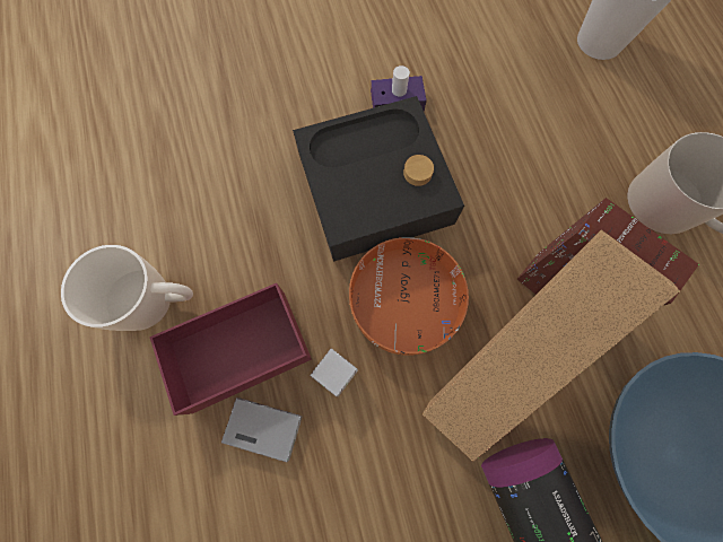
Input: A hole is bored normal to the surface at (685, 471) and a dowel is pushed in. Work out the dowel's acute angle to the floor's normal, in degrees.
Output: 0
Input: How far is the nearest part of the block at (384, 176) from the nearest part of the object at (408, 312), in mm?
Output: 6
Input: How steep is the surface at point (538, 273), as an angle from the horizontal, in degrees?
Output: 90
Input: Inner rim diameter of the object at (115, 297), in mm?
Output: 75
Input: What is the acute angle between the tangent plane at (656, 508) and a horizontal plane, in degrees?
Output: 40
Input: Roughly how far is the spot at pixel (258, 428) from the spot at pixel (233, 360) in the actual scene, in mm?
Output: 74
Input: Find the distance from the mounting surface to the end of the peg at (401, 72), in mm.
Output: 29
